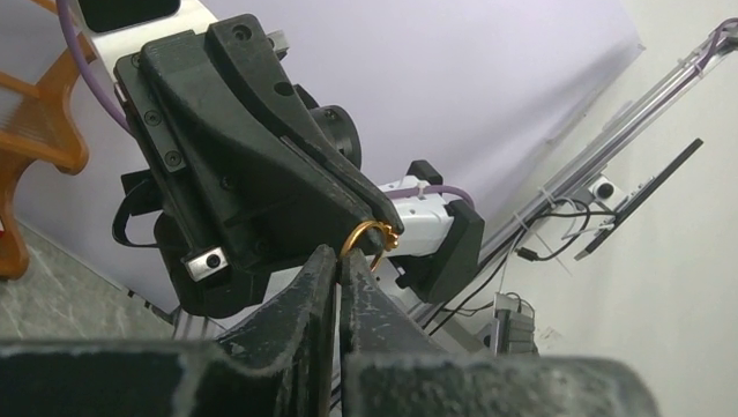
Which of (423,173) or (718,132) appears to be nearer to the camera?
(423,173)

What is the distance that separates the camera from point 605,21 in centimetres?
82.3

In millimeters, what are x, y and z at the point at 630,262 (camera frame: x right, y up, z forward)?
(589, -122, 1133)

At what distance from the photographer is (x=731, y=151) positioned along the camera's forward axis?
107.0cm

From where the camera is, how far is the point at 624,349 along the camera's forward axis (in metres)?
1.231

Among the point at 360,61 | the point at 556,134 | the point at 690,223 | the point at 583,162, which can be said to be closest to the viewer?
the point at 360,61

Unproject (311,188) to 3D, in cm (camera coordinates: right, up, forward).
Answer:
(-1.9, 0.7, 16.8)

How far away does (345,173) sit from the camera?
168 millimetres

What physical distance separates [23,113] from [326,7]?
400 millimetres

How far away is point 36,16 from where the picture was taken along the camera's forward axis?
1.869ft

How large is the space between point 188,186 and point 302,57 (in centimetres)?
52.9

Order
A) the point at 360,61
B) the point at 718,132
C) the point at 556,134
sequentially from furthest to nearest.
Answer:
the point at 718,132, the point at 556,134, the point at 360,61

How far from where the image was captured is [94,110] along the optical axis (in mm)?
672

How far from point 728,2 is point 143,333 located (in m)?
1.126

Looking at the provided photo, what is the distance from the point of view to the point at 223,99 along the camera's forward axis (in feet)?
0.619

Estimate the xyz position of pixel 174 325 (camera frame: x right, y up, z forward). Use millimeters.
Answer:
(-295, -176, 753)

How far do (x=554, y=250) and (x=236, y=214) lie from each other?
75.1cm

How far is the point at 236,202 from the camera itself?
203 mm

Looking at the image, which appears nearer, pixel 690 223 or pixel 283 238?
pixel 283 238

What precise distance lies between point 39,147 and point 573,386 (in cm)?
62.2

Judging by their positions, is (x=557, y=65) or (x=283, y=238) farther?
(x=557, y=65)

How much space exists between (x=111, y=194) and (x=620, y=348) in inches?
46.06

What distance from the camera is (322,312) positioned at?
97mm
